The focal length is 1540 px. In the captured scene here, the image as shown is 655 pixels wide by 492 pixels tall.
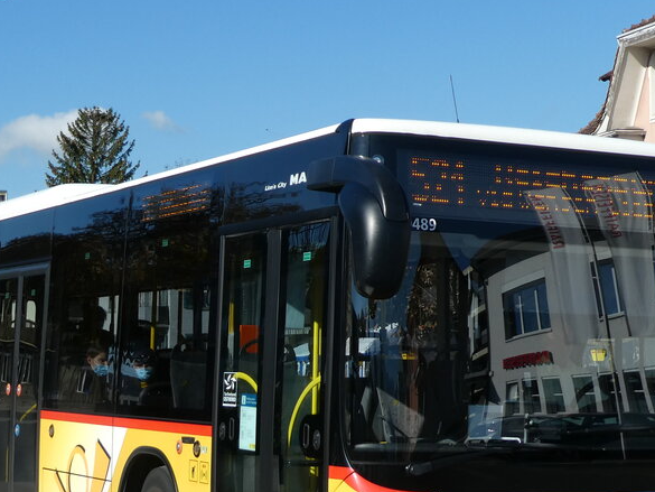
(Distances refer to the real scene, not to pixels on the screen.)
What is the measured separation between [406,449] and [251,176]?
7.40ft

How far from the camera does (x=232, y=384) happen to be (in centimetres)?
886

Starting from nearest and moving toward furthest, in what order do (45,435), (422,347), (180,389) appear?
(422,347), (180,389), (45,435)

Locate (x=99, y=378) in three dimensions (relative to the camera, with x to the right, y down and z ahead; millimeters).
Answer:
(-1629, 942, 10939)

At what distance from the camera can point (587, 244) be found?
812cm

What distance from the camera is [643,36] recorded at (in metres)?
43.5

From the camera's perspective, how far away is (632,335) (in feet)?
26.4

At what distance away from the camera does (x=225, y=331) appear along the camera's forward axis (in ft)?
29.7

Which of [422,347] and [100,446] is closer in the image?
[422,347]

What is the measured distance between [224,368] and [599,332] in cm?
228

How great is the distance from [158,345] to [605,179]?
323 cm

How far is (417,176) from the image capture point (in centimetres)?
786

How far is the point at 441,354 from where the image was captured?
7595mm

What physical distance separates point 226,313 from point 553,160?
2.15m

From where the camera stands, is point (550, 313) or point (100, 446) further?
point (100, 446)

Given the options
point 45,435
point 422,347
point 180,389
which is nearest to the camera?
point 422,347

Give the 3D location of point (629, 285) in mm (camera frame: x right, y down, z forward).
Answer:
(1597, 207, 8161)

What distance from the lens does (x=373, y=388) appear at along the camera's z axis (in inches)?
298

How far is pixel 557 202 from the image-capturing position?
8151 mm

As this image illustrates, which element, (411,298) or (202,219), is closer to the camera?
(411,298)

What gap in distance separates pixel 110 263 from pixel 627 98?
36.1 meters

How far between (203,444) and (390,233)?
8.42 ft

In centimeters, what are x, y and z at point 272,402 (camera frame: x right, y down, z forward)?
(-30, 86, 839)
